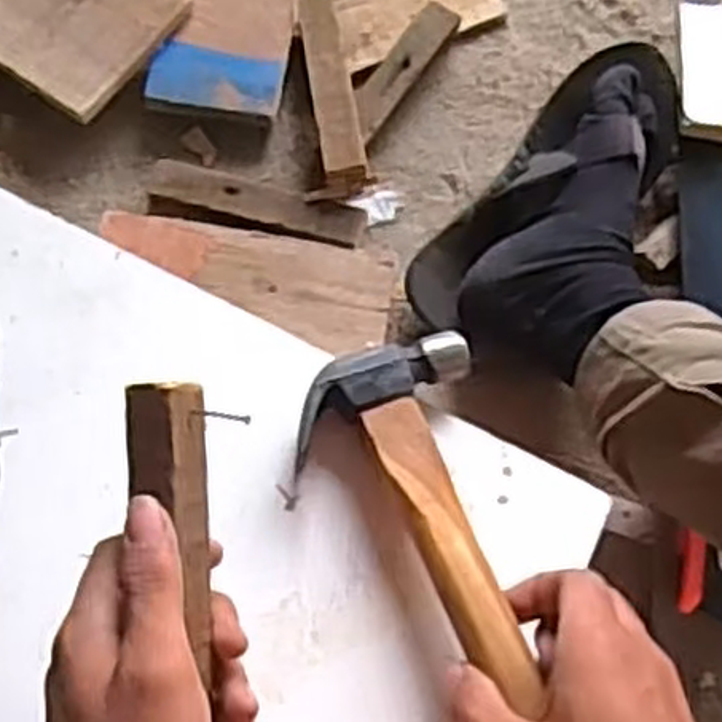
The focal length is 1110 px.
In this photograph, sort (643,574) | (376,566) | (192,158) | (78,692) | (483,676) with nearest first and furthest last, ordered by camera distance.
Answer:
(78,692), (483,676), (376,566), (643,574), (192,158)

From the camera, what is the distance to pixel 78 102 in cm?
84.7

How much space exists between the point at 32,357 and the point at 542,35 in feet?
1.921

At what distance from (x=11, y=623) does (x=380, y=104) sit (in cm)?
53.2

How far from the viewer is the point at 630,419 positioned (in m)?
0.697

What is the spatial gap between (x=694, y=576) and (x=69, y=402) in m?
0.441

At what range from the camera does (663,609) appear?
76.7 cm

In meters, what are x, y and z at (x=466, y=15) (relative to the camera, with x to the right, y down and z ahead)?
(0.089, -0.294, 0.933)

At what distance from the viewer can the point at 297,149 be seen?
2.921ft

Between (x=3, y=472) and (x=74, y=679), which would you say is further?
(x=3, y=472)

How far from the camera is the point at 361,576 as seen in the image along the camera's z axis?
50.8cm

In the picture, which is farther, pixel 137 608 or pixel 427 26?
pixel 427 26

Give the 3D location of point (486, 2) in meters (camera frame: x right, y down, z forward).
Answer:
(0.108, -0.307, 0.941)

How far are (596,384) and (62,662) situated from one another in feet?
1.427

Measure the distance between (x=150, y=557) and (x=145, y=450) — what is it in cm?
3.9

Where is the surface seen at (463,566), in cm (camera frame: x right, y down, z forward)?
(4.2, 8.6, 48.1)

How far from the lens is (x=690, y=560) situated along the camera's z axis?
2.509ft

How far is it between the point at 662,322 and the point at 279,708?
0.364 m

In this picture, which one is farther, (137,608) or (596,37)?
(596,37)

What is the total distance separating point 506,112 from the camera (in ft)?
3.008

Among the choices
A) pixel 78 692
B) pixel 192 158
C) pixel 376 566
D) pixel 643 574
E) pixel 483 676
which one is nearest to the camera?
pixel 78 692

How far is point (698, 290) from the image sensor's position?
2.734 ft

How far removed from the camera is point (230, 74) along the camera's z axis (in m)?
0.877
